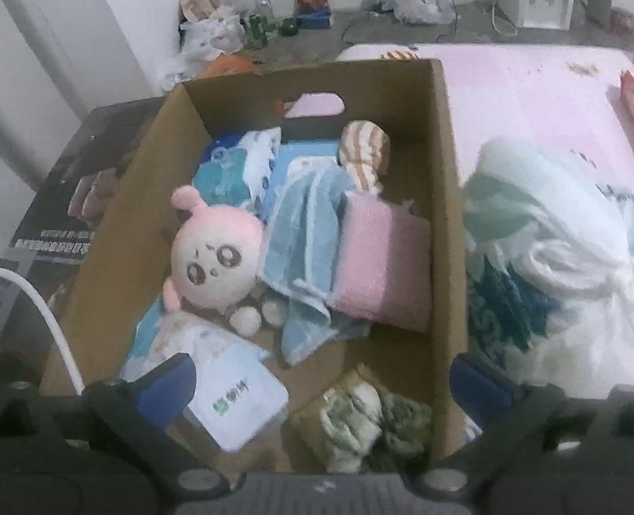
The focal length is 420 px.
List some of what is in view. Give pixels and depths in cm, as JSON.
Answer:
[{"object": "box", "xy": [445, 193], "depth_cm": 27.8}]

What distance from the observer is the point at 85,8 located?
109.7cm

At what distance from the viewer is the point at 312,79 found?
1.326ft

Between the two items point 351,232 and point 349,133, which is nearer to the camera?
point 351,232

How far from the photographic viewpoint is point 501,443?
70 millimetres

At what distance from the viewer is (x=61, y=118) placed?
4.094 feet

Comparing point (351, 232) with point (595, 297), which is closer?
point (595, 297)

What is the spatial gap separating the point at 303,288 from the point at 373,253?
62 mm

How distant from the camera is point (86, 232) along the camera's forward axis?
560 millimetres

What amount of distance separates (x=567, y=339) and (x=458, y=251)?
3.97 inches

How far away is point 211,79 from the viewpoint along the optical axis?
41.5cm

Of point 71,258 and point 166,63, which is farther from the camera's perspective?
point 166,63

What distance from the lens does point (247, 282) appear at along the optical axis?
0.346 m

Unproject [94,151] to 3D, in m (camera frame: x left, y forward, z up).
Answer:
(0.415, 0.676, 0.198)

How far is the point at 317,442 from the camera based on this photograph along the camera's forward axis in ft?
0.922

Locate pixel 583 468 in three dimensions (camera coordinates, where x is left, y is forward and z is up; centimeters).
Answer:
(-4.7, 5.5, -3.7)

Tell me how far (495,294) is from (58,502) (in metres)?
0.286
